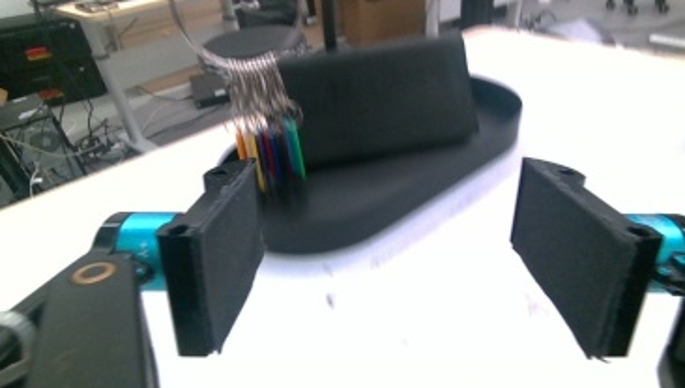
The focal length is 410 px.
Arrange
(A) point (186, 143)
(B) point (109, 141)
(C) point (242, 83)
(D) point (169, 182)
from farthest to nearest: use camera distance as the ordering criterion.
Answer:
(B) point (109, 141)
(A) point (186, 143)
(D) point (169, 182)
(C) point (242, 83)

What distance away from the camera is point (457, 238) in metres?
0.277

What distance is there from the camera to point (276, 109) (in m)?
0.299

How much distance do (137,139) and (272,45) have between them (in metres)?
0.921

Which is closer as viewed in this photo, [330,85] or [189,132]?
[330,85]

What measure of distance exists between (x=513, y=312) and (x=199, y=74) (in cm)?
241.8

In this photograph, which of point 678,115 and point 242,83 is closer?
point 242,83

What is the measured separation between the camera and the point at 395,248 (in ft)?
0.907

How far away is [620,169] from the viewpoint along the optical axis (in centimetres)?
32.0

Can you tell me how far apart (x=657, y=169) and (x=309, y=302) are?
29.2 centimetres

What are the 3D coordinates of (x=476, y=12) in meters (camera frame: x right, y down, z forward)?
(0.447, -0.607, 1.323)

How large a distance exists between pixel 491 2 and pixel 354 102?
121.7cm

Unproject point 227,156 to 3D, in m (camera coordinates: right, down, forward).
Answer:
(-0.096, -0.031, 0.340)

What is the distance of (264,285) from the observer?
263mm

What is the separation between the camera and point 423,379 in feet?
0.662

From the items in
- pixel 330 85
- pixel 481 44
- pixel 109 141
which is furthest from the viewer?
pixel 109 141

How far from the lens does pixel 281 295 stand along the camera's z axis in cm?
25.5

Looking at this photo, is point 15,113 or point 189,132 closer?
point 15,113

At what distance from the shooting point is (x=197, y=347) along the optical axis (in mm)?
79

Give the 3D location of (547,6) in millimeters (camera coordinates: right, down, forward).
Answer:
(1544, -1412, 2964)

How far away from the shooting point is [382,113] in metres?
0.357

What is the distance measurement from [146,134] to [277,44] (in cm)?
113.0

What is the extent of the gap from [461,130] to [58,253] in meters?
0.343
